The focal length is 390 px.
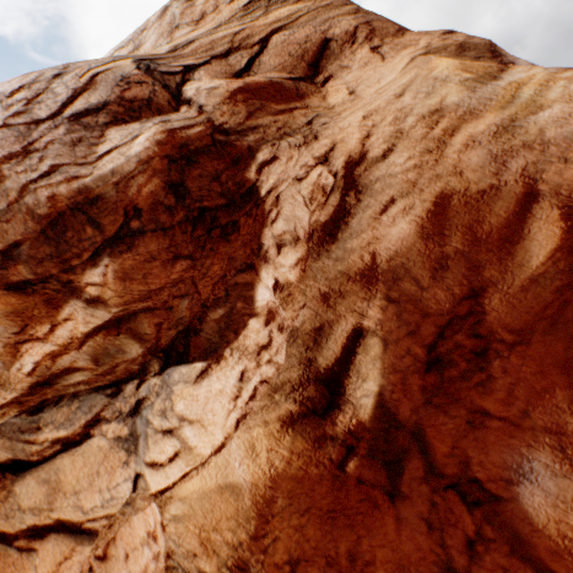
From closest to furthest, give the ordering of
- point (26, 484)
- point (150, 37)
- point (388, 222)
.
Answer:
point (388, 222)
point (26, 484)
point (150, 37)

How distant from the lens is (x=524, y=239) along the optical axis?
19.9ft

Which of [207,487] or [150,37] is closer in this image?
[207,487]

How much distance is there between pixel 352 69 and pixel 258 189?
17.6 ft

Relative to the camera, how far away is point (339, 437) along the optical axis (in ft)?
20.7

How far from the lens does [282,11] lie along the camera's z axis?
1390 cm

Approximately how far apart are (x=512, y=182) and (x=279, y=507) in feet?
20.6

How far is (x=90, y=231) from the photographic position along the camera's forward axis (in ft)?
30.6

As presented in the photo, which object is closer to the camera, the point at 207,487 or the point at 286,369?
the point at 207,487

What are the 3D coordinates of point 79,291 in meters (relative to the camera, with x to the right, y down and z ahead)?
(-4.82, 0.15, 9.43)

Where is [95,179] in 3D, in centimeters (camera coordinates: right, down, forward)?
(-431, -239, 929)

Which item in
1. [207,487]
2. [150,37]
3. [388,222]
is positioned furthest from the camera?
[150,37]

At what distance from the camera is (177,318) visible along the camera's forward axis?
876cm

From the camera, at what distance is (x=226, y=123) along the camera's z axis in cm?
963

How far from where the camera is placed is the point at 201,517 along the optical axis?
599 centimetres

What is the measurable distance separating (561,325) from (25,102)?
14.1m

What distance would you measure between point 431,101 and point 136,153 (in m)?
6.36

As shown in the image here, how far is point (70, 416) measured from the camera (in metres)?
8.40

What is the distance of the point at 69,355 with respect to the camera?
29.4 feet

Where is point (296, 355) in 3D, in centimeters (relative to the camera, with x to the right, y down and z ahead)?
(20, 130, 725)

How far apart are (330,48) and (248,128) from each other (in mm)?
4470

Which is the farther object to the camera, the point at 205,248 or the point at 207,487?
the point at 205,248

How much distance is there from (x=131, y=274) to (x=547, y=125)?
332 inches
